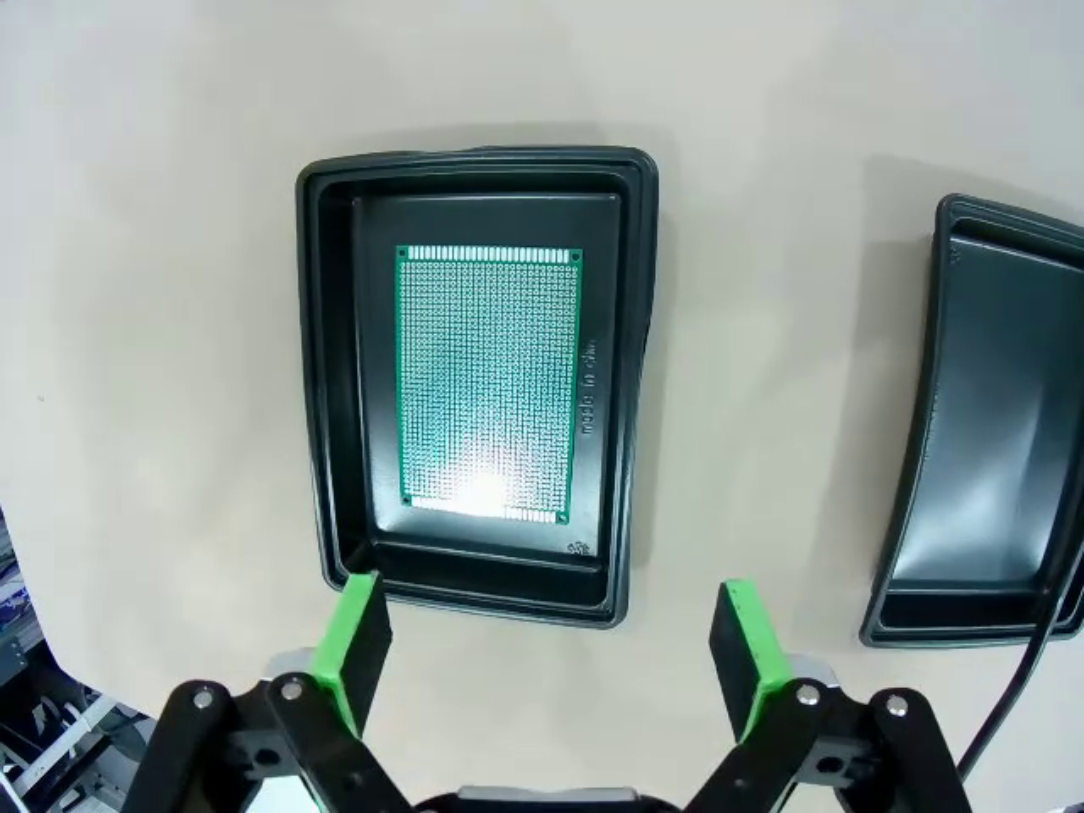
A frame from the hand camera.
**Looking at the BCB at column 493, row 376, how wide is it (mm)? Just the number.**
79

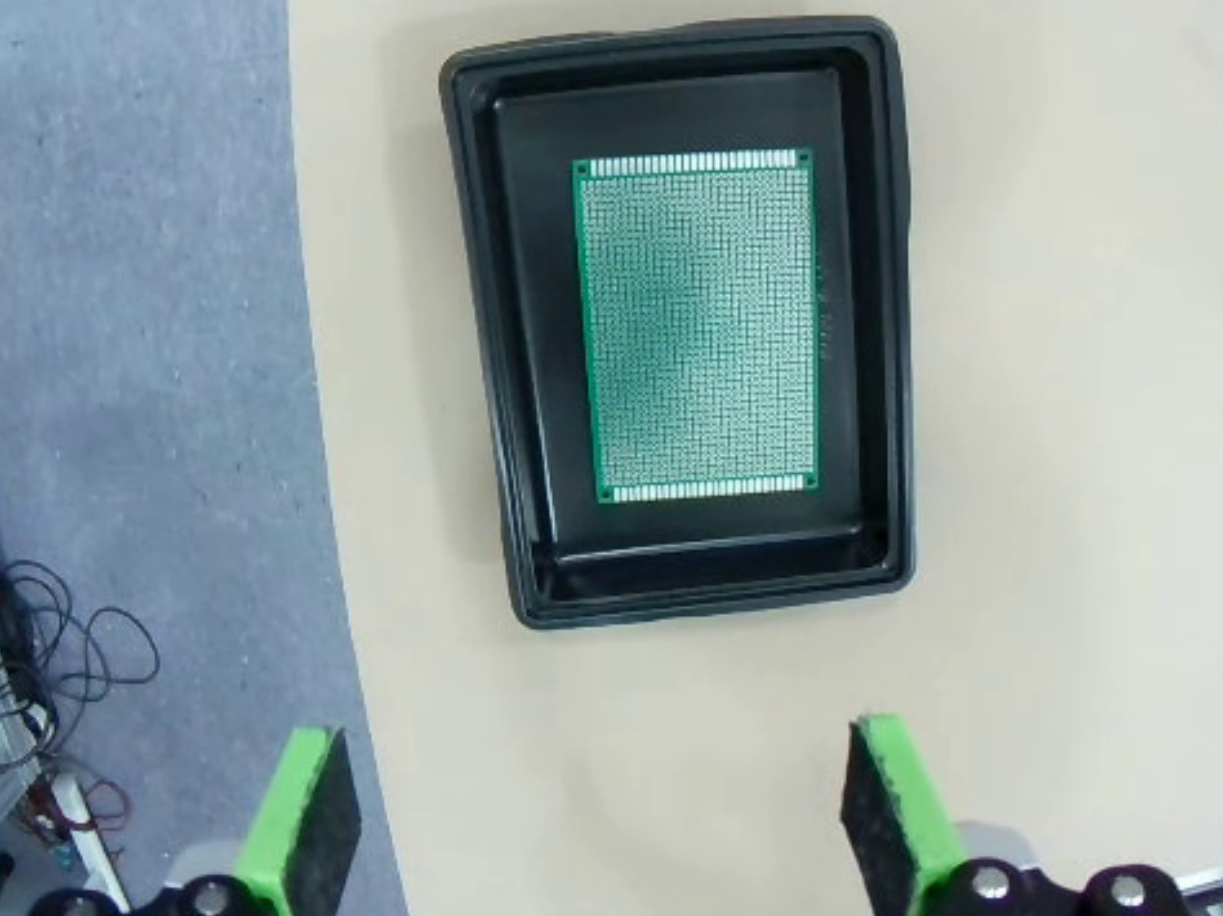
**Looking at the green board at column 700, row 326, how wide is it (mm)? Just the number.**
81

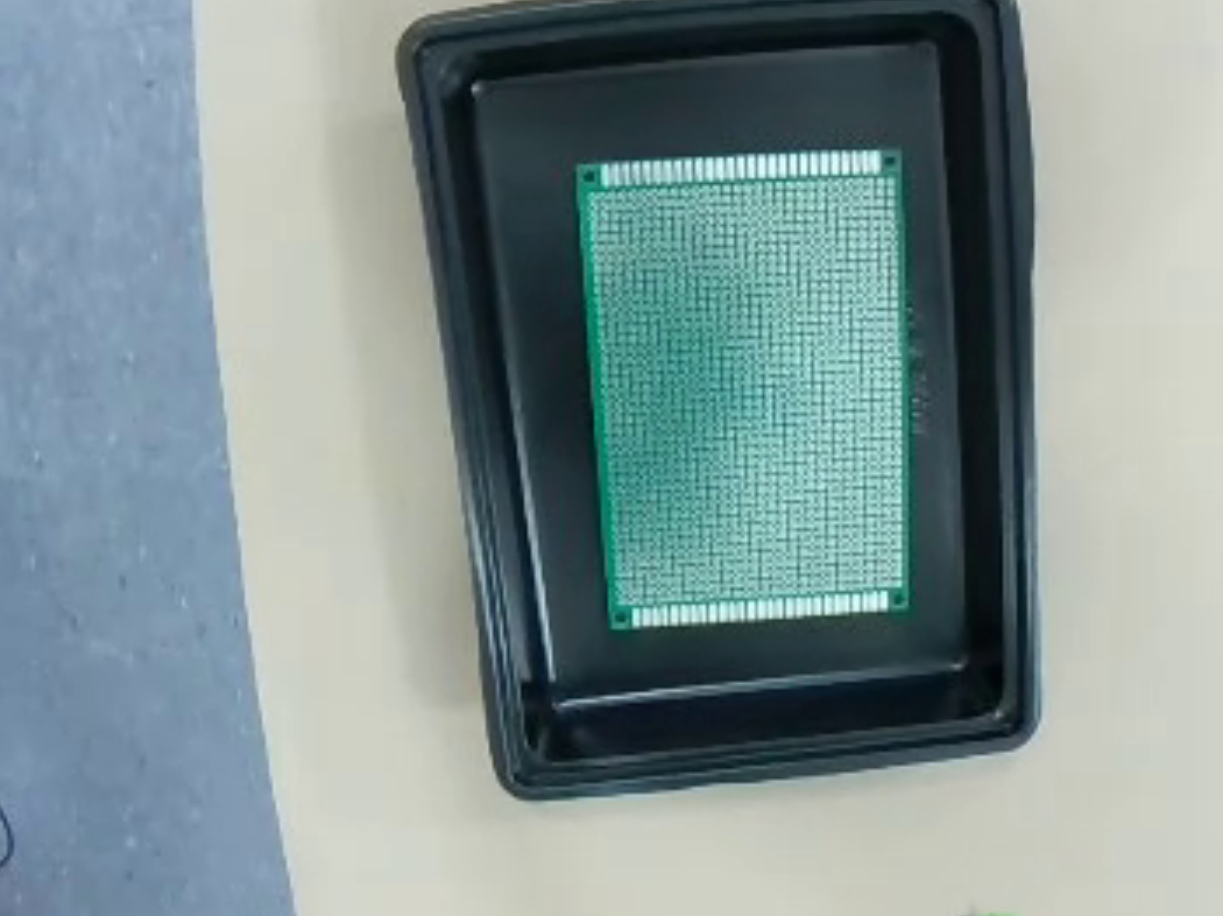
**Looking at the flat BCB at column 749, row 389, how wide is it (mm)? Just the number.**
80

